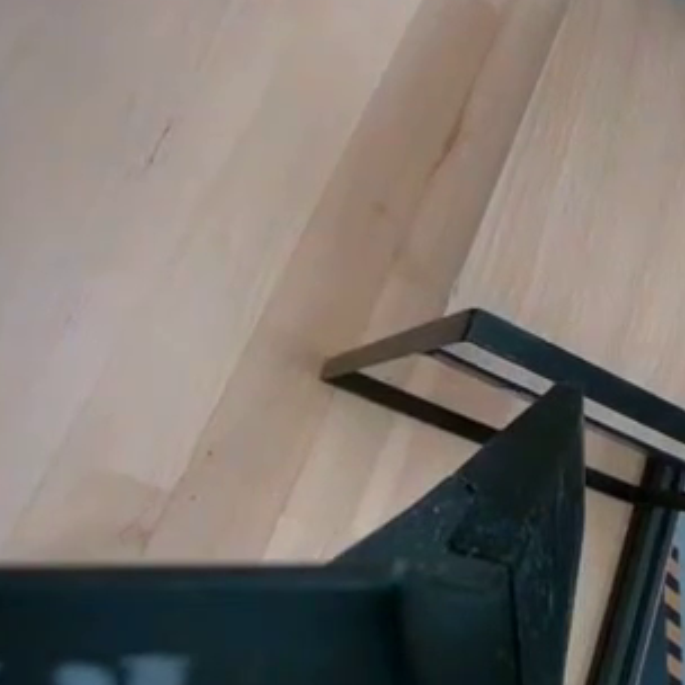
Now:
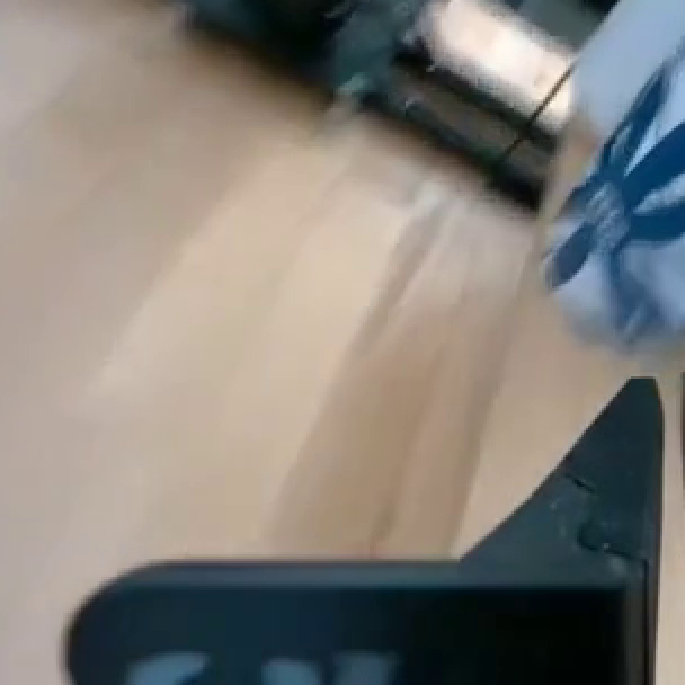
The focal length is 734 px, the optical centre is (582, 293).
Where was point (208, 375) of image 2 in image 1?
out of view
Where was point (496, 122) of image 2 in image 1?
out of view
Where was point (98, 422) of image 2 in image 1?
[235, 0]
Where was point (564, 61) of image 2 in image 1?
out of view
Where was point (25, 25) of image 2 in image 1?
out of view
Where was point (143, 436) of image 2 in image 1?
[271, 19]
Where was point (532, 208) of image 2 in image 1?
out of view
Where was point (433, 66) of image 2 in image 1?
out of view
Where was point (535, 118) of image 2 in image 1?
out of view
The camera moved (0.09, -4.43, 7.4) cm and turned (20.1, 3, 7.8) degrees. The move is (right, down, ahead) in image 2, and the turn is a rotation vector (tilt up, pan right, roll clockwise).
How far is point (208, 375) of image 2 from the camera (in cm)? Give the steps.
In image 1: out of view, so can't triangulate
Depth ≈ 34.6 cm
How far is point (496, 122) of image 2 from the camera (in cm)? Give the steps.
In image 1: out of view, so can't triangulate
Depth ≈ 53.3 cm
